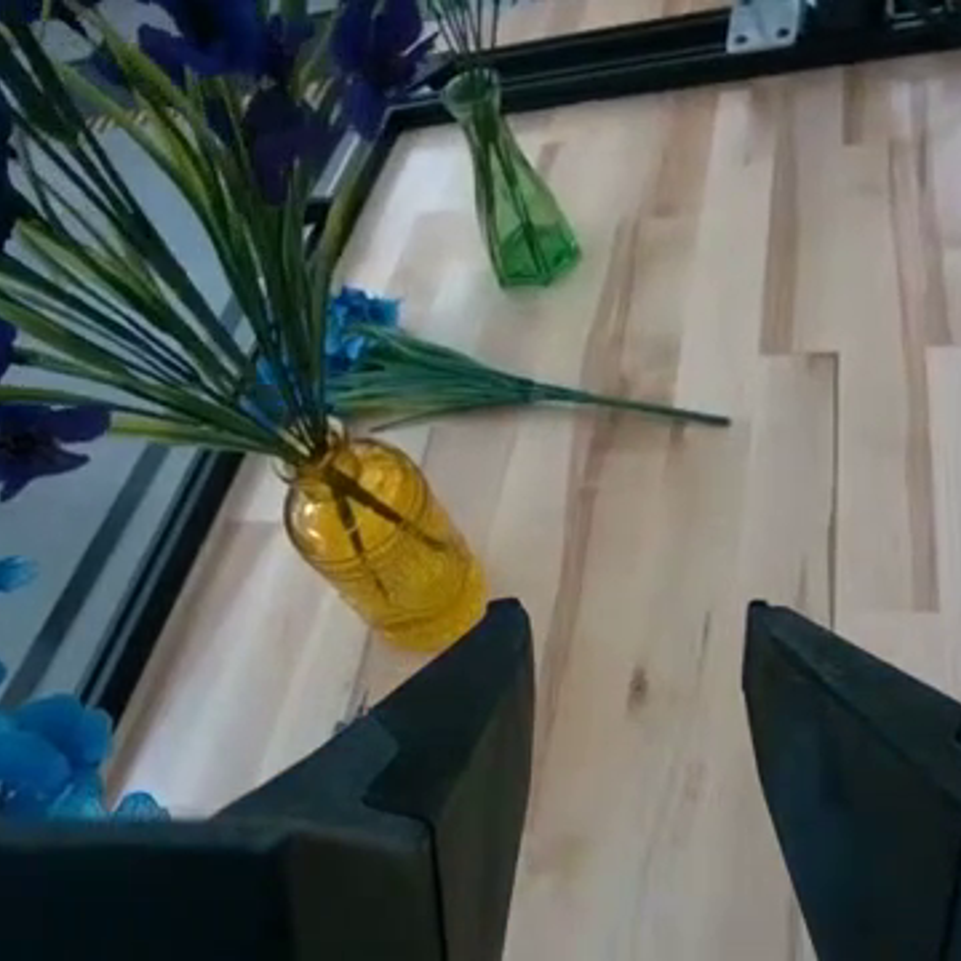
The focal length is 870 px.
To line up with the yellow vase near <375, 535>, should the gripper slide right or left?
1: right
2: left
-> 2: left
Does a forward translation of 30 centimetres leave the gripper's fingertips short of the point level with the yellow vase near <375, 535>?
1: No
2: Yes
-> 1: No
